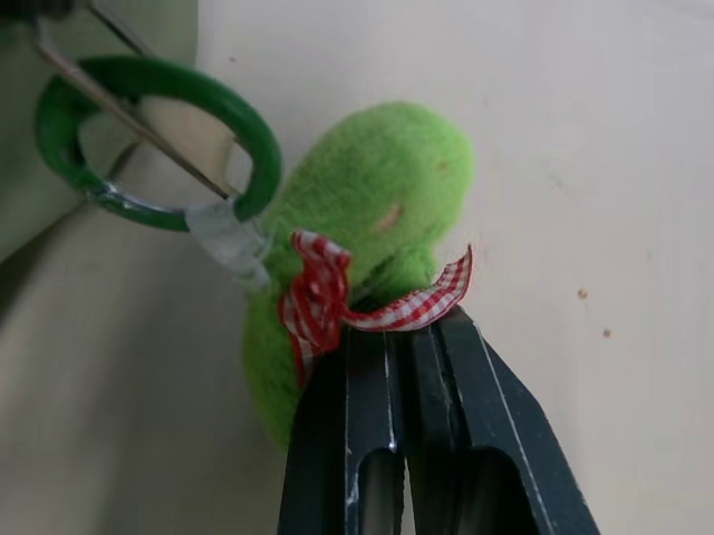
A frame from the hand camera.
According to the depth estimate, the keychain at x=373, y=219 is 0.08 meters from the camera.
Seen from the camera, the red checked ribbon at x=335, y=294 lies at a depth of 0.07 meters.
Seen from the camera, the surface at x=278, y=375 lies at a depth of 0.07 meters.
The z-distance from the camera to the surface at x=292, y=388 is 0.07 meters.
